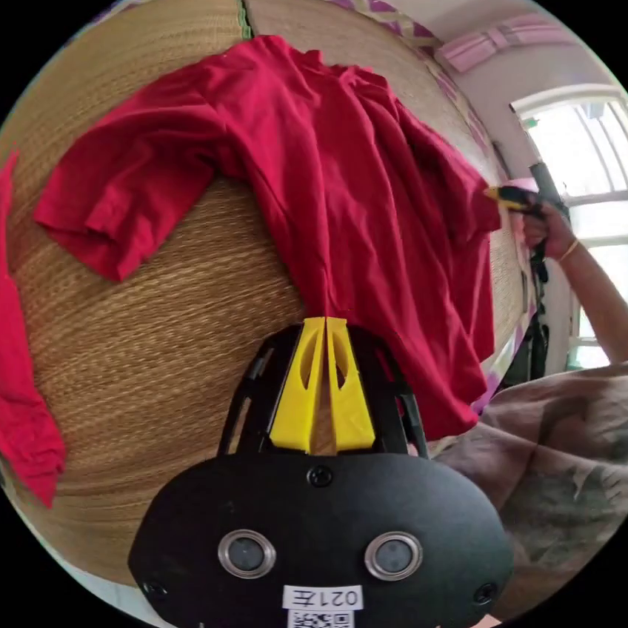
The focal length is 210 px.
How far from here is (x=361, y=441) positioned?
6.0 cm

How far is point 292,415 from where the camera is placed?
0.229 feet

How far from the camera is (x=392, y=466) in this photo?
0.046m

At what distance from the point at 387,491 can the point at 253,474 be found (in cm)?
3.6

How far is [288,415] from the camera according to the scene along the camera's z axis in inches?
2.75

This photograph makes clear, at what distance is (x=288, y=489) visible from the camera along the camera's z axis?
4.3 centimetres

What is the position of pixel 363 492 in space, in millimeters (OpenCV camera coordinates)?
(12, 46, 41)

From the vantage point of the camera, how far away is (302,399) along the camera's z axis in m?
0.076

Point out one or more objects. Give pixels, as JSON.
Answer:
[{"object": "shirt", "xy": [354, 199]}]

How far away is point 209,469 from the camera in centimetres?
4.6

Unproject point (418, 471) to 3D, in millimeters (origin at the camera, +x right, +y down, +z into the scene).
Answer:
(29, 44, 43)

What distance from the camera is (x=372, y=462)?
48 mm
